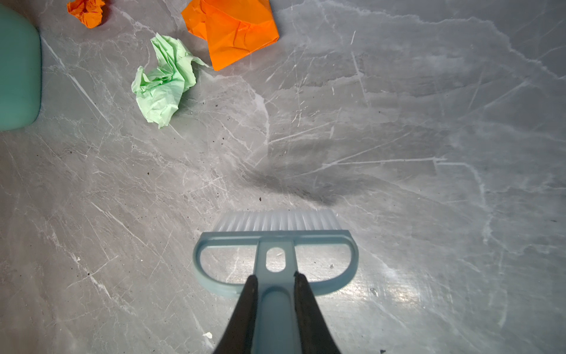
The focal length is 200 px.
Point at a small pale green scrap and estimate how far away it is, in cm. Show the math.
Pixel: (160, 86)
Edge pixels: (140, 109), (184, 46)
Size in the image = √((184 − 140)² + (109 − 46)²) = 77 px
True size ≈ 8.8 cm
Depth = focal length × true size / size in the image = 200 × 8.8 / 77 = 22.9 cm
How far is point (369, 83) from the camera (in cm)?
18.1
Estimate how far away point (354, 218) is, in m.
0.185
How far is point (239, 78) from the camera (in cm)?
22.2
